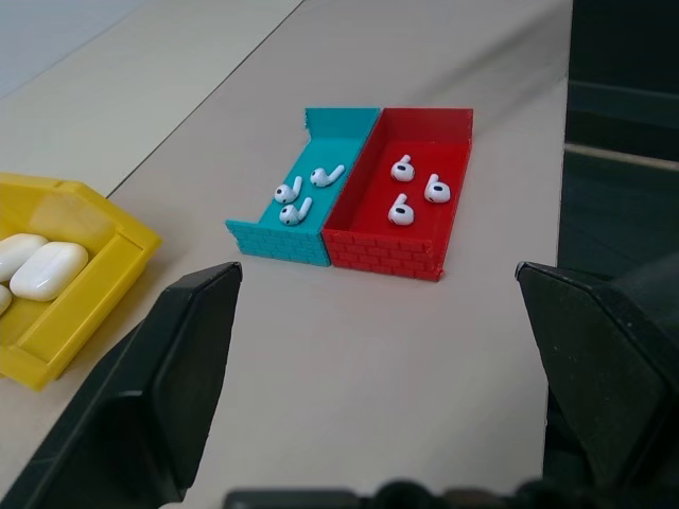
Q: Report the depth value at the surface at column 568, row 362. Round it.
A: I'd estimate 8 centimeters.
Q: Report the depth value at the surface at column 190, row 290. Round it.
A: I'd estimate 8 centimeters.
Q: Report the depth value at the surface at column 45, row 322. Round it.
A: I'd estimate 24 centimeters.
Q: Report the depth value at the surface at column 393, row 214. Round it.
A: I'd estimate 28 centimeters.
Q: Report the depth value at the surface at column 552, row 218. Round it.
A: I'd estimate 26 centimeters.
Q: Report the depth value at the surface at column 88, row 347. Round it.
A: I'd estimate 27 centimeters.
